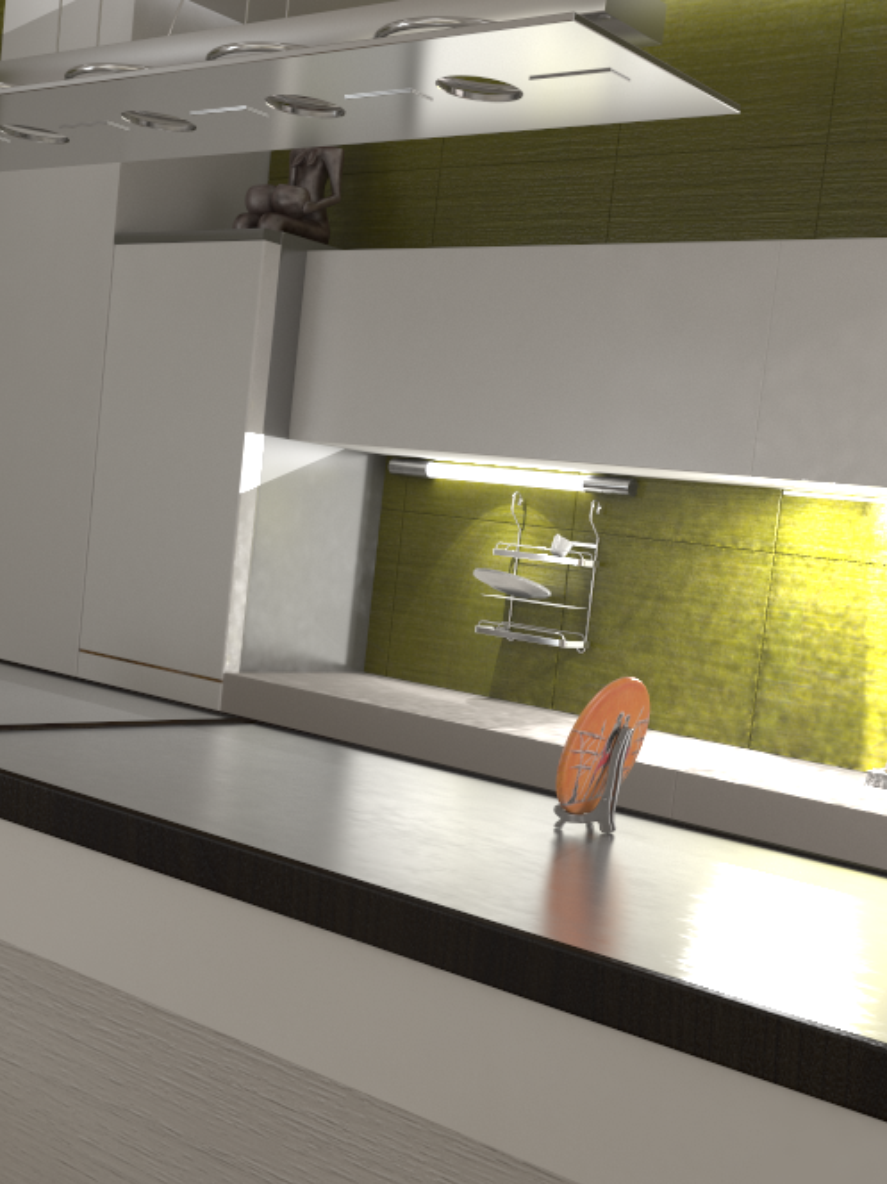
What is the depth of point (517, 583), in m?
3.56
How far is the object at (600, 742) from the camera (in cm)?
193.4
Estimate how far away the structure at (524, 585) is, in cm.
357.8
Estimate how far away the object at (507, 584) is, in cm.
358.5
